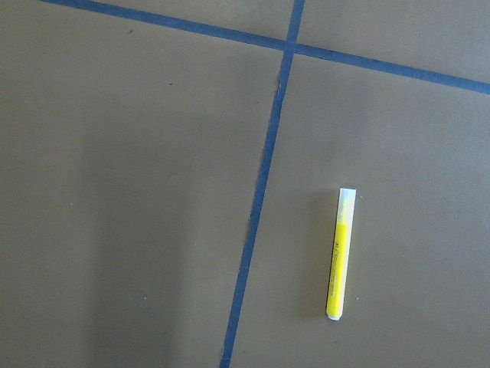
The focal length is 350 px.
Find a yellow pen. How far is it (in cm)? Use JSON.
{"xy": [347, 195], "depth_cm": 35.6}
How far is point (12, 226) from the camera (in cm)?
35.6
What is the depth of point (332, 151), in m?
0.359
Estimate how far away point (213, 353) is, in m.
0.364
